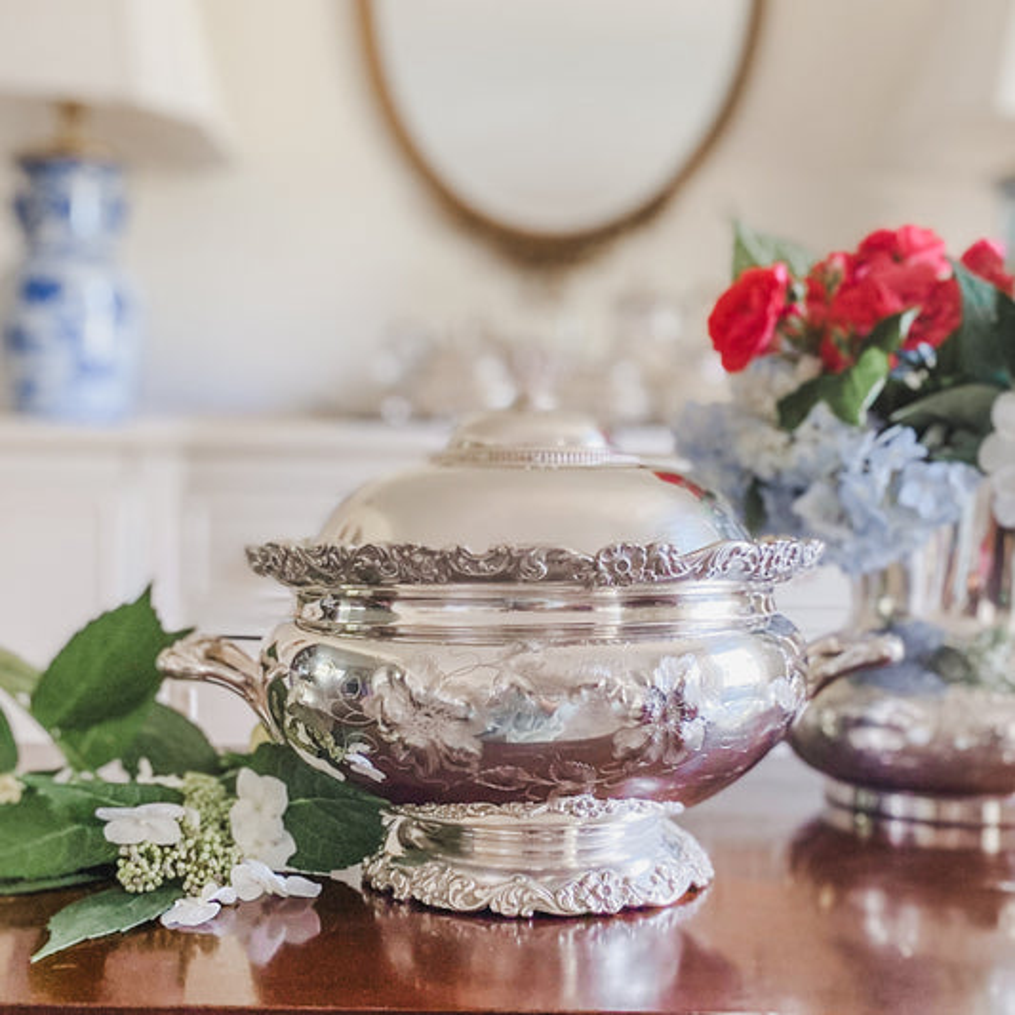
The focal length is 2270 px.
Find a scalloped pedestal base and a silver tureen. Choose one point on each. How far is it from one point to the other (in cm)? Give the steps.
Scalloped pedestal base: at (539, 857), depth ~ 101.5 cm
Silver tureen: at (532, 667), depth ~ 95.5 cm
Offset across the image ~ 8.9 cm
Depth offset = 101.5 - 95.5 = 6.0 cm
Straight-line distance = sqrt(offset across the image**2 + depth offset**2) = sqrt(8.9**2 + 6.0**2) = 10.7 cm
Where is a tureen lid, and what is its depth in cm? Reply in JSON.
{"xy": [528, 517], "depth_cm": 98.3}
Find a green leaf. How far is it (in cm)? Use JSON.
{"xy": [103, 669], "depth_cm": 106.4}
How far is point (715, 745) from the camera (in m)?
0.989
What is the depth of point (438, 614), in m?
0.972
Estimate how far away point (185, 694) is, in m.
1.212
